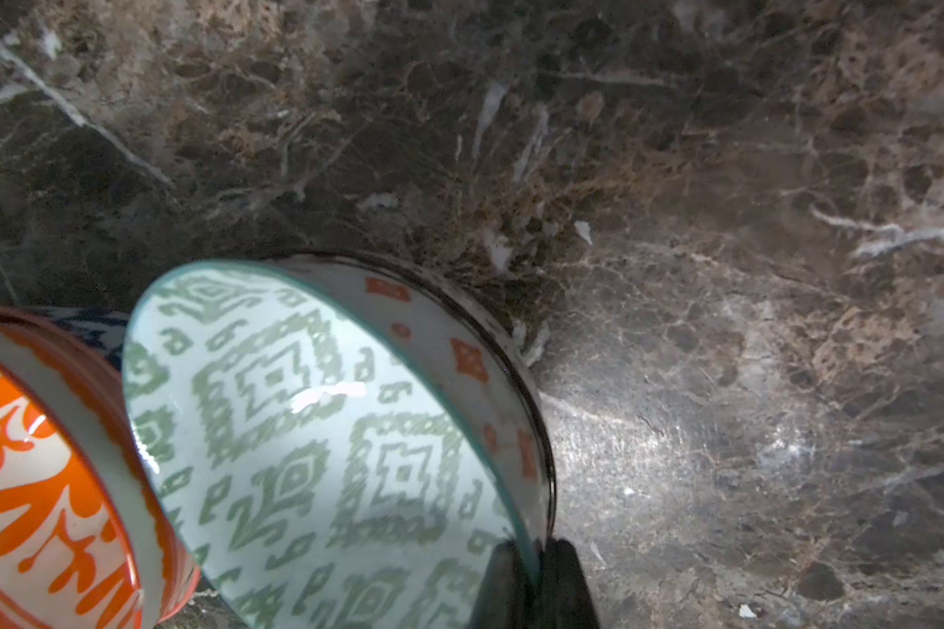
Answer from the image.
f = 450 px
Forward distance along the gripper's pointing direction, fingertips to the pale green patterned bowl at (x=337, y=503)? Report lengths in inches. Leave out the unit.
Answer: 1.3
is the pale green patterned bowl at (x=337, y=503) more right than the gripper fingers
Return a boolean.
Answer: False
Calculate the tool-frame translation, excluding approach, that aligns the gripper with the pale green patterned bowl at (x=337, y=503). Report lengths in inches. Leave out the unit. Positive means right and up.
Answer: (-2.3, -0.9)
